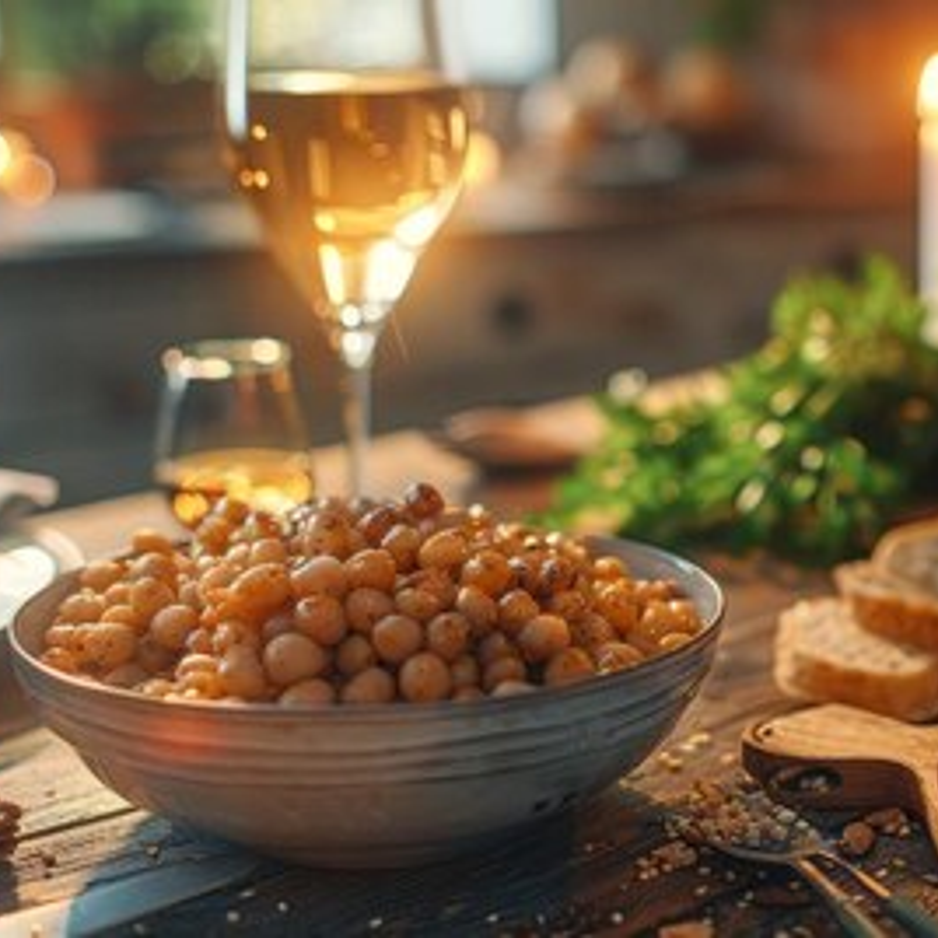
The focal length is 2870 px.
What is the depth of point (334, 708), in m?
0.699
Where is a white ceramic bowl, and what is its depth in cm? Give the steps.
Pixel: (376, 750)
Opposite edges: (89, 764), (670, 729)
Size in pixels = √((670 − 89)² + (764 − 729)²) = 582 px
Real size ≈ 14.5 cm
Depth = focal length × real size / size in pixels = 2870 × 14.5 / 582 = 71.5 cm
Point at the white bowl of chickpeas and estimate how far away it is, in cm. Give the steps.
Pixel: (369, 677)
Opposite edges: (26, 684), (712, 656)
Size in pixels = √((712 − 26)² + (684 − 656)²) = 687 px
Real size ≈ 17.5 cm
Depth = focal length × real size / size in pixels = 2870 × 17.5 / 687 = 73.1 cm
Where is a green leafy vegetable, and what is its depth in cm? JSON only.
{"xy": [869, 421], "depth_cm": 118.1}
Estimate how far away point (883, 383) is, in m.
1.181
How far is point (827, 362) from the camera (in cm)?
117.8
